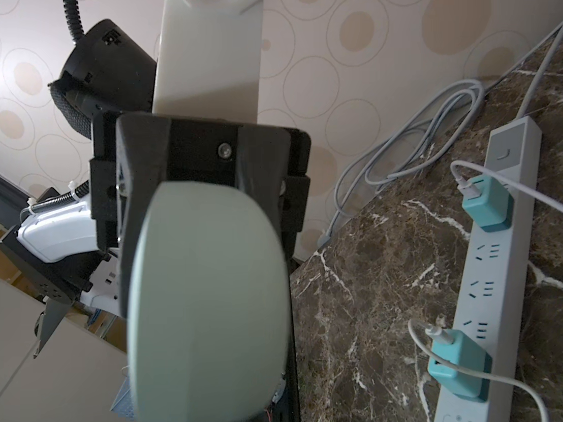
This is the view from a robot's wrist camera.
**If I'm looking through this camera, how far away is the spot at column 146, row 305?**
6.5 cm

**How far from the camera would you say the spot at column 550, row 273 is?**
37.0 cm

**Are the camera and the spot at column 490, row 8 separated by more than 100 cm? (Y/N)**
N

